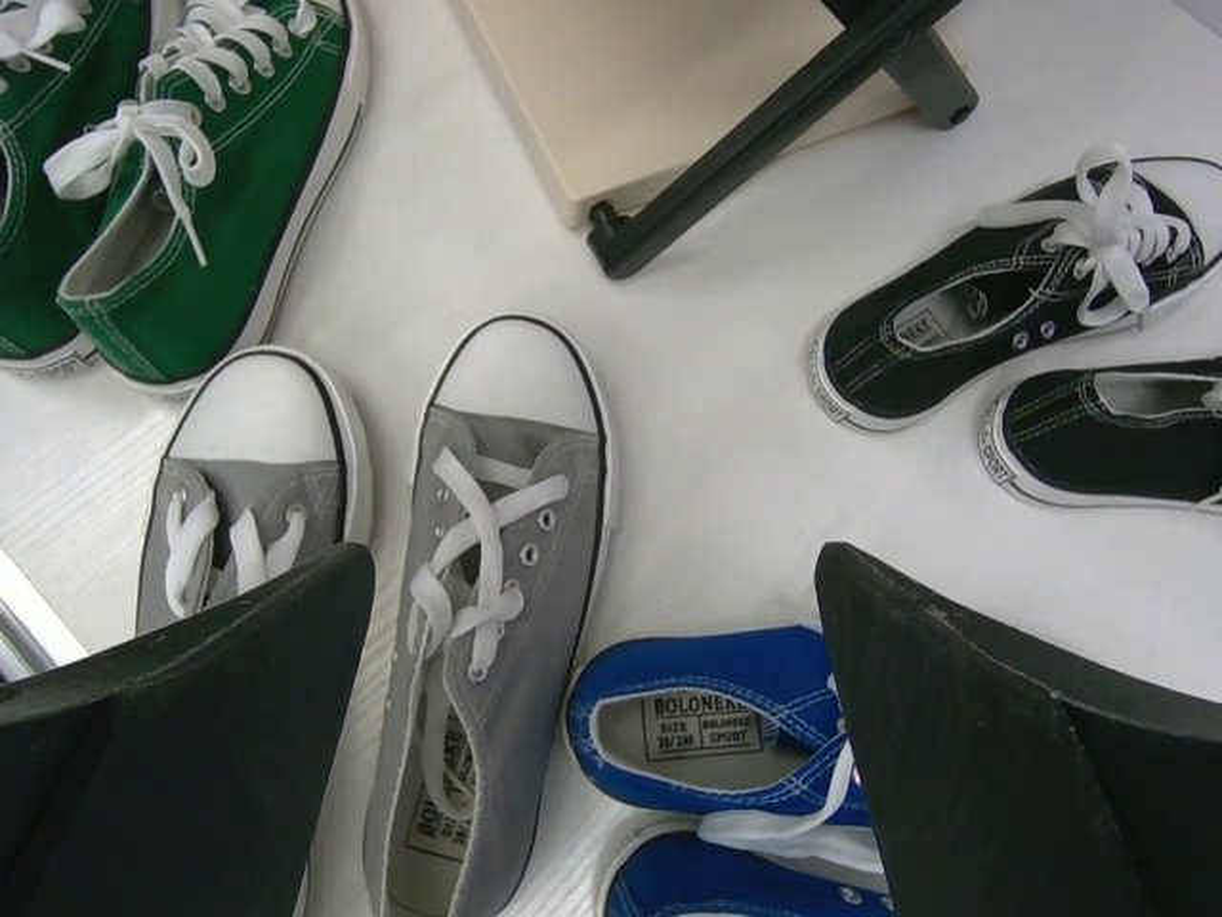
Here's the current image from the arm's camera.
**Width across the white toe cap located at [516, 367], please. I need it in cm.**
5.7 cm

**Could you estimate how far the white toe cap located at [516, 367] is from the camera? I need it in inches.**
12.5 in

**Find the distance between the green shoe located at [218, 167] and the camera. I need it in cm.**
31.6 cm

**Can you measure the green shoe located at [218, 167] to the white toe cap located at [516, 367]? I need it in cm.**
15.3 cm

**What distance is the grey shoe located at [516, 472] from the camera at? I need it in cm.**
29.8 cm

